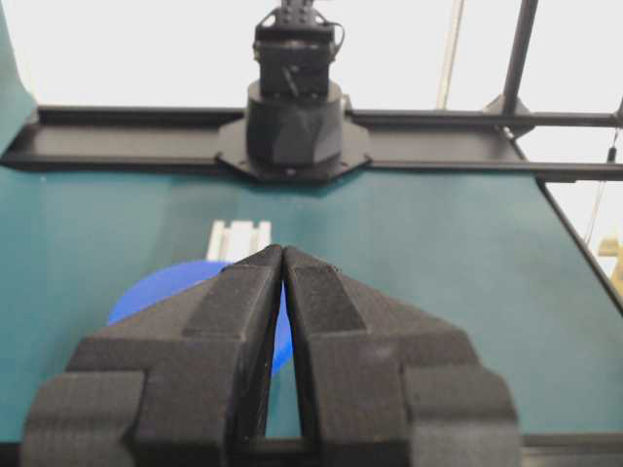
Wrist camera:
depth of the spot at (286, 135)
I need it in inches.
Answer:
31.9 in
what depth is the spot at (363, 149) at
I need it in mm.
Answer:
894 mm
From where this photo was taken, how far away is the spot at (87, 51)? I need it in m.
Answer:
1.150 m
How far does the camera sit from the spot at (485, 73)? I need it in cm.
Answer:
123.8 cm
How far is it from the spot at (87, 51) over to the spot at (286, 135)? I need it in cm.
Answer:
55.1 cm
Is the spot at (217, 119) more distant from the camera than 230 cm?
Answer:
no
